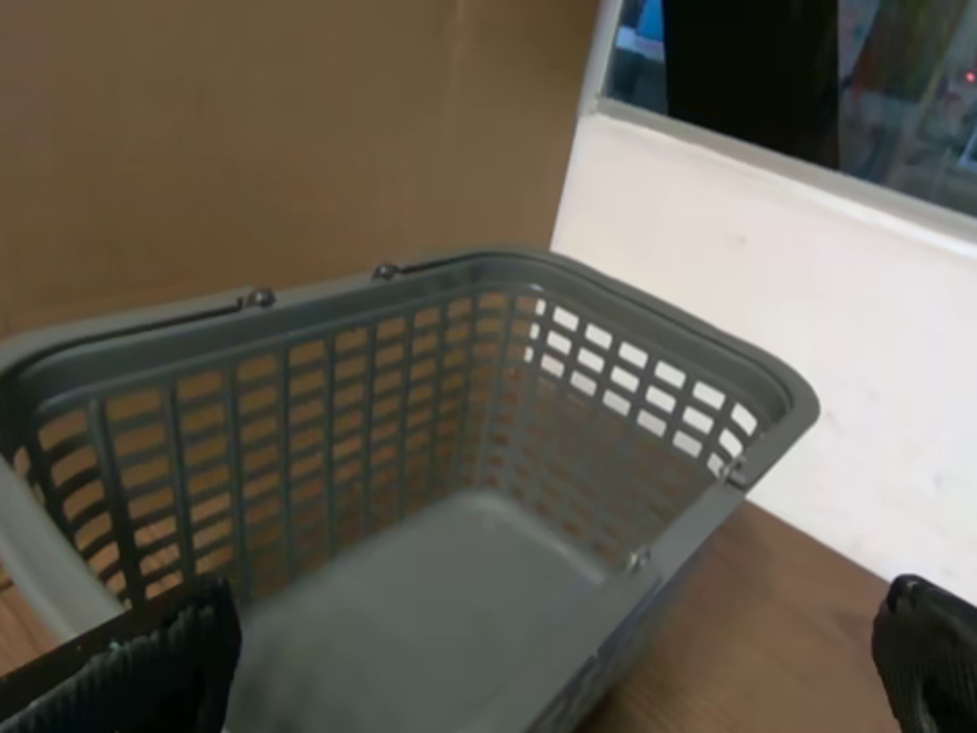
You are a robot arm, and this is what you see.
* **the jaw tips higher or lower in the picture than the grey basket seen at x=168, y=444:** lower
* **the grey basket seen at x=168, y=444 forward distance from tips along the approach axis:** 26 cm
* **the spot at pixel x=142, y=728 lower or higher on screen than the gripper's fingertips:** lower
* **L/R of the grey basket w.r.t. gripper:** left
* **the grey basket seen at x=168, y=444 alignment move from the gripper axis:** 22 cm to the left, then 13 cm down
